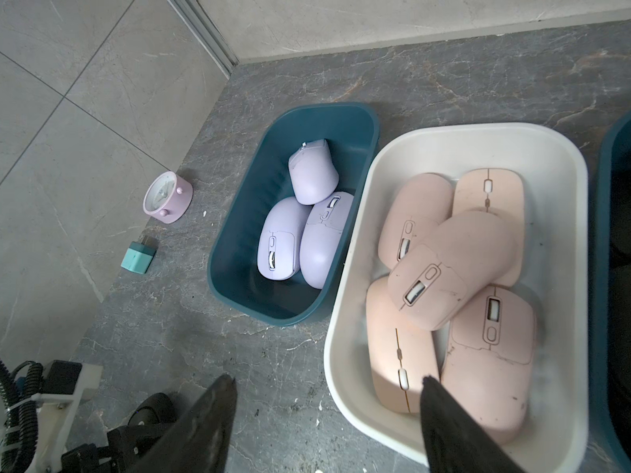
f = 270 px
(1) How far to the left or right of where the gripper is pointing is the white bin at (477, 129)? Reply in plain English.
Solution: Something like 5 in to the right.
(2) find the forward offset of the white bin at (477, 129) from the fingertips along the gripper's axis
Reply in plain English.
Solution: I'd say 7 in.
